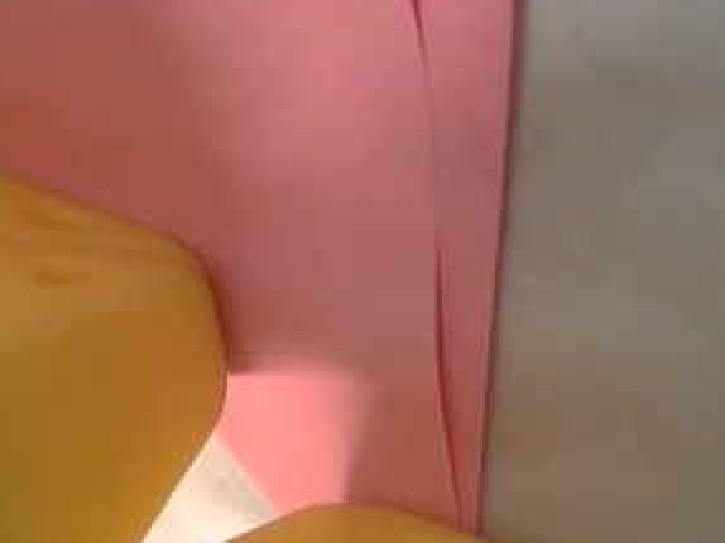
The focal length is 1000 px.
Please determine how far apart the spot at x=597, y=526 and the spot at x=238, y=13 are. (in m) Roughly is fine. Format: JSON Answer: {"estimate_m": 0.05}
What's the camera's distance to the spot at x=476, y=215, in m? Roughly is fine. Format: JSON Answer: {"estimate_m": 0.07}
Estimate the camera's range to the spot at x=476, y=395. (in m) Roughly is fine. Format: JSON Answer: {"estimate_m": 0.08}
The spot at x=238, y=13 is how far from the camera, in m? Roughly is fine. Format: JSON Answer: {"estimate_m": 0.08}
Camera distance of the spot at x=74, y=56, in m? Roughly is fine. Format: JSON Answer: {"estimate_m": 0.09}
How far away from the viewer does the spot at x=597, y=526 sit, in m? Roughly is fine. Format: JSON Answer: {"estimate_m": 0.08}
Depth reading at the spot at x=516, y=84, in m? Roughly is fine. Format: JSON Answer: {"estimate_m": 0.07}
